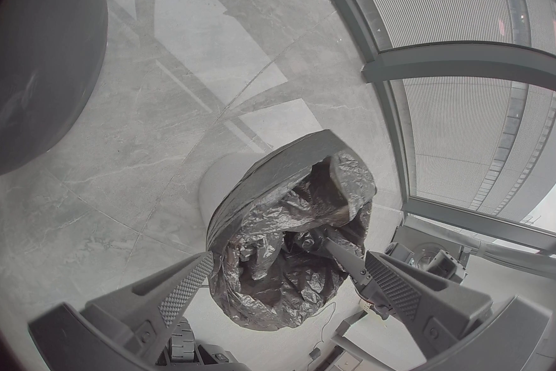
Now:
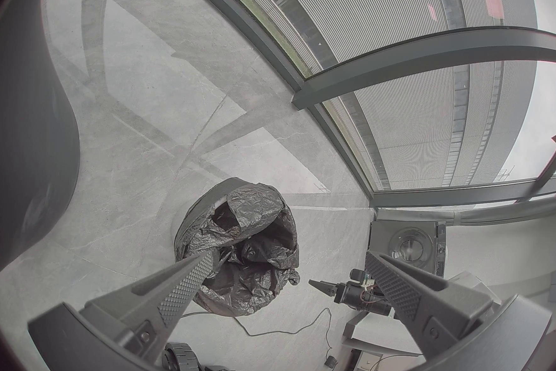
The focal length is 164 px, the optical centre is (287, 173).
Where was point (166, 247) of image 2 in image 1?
[189, 203]
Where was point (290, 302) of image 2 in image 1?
hidden
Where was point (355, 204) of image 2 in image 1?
[390, 203]
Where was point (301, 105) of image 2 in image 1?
[370, 78]
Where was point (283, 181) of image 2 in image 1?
hidden
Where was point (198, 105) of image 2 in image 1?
[265, 39]
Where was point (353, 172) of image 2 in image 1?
[398, 169]
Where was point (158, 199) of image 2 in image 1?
[191, 138]
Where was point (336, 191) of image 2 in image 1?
[380, 184]
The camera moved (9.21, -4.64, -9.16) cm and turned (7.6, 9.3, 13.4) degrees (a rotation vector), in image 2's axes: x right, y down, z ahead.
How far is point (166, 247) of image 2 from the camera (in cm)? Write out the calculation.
Match in image 1: (189, 203)
Lens distortion: too large to triangulate
Estimated depth ≈ 33.6 cm
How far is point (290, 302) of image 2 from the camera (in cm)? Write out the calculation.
Match in image 1: hidden, so can't triangulate
Estimated depth ≈ 65.4 cm
